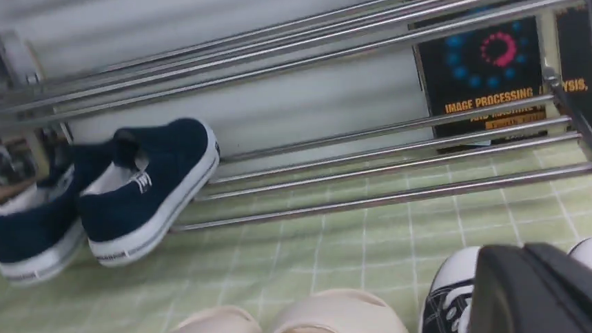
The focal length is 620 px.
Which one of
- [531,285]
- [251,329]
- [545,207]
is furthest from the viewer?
[545,207]

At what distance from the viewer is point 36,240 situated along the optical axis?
56.6 centimetres

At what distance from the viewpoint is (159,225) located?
0.588 metres

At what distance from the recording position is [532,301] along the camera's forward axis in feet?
0.318

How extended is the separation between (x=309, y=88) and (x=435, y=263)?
1.085 feet

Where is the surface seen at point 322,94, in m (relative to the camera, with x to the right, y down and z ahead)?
(0.034, -0.094, 0.819)

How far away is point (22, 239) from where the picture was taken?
22.06 inches

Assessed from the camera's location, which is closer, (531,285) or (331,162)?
(531,285)

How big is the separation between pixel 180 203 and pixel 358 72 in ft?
1.001

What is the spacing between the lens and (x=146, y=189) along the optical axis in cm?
58.2

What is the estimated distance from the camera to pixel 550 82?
0.691 m

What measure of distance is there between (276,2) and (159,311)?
0.389 m

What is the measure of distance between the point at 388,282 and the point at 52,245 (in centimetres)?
31.1

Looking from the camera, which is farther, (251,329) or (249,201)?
(249,201)

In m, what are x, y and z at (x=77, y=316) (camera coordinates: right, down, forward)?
(-0.231, 0.158, 0.657)

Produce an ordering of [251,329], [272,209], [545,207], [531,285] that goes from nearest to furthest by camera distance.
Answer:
[531,285]
[251,329]
[545,207]
[272,209]

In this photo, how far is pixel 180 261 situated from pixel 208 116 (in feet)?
0.777

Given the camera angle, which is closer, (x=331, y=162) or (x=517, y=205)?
(x=517, y=205)

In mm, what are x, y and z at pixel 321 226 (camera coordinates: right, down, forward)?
(27, 64, 670)

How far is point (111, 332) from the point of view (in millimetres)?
612

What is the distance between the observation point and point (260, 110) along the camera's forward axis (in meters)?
0.838

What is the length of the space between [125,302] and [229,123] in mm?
297

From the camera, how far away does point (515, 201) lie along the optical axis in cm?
61.3
